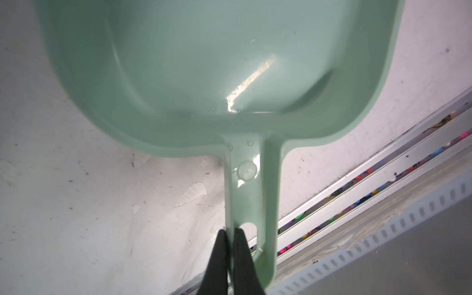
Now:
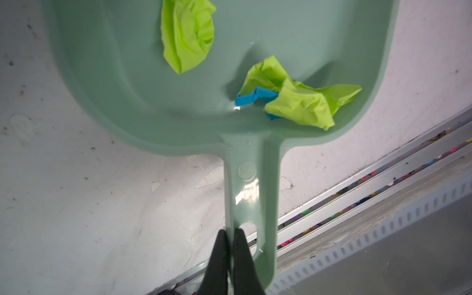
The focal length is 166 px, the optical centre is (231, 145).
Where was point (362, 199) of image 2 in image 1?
[362, 198]
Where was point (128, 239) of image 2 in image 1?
[122, 259]
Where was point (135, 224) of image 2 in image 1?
[125, 245]
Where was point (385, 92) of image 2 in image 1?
hidden
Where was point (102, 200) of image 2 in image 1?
[90, 226]
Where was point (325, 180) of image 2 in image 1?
[312, 185]
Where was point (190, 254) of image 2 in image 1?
[185, 268]
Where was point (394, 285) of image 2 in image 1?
[420, 285]
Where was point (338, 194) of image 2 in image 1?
[332, 196]
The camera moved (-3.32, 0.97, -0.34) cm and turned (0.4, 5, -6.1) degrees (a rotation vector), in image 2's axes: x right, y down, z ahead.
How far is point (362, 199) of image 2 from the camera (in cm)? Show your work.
Same point in image 1: (362, 198)
Lens distortion: small
With the camera's turn undone = (362, 198) rotated by (-0.4, -5, 6.1) degrees = (334, 208)
Shift in x = 334 - 362 = -28 px
Pixels from centre = 334 - 231 = 103 px
Depth = (focal length * move right - pixels from centre * move ahead) / shift = (166 * (-3.32) - 103 * (-0.34)) / (-28) = (-551.12 - (-35.02)) / (-28) = -516.1 / (-28) = 18.4 cm
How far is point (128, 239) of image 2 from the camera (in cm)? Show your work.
Same point in image 1: (122, 259)
Lens distortion: small, but non-square pixels can throw off triangulation
Depth: about 14.7 cm
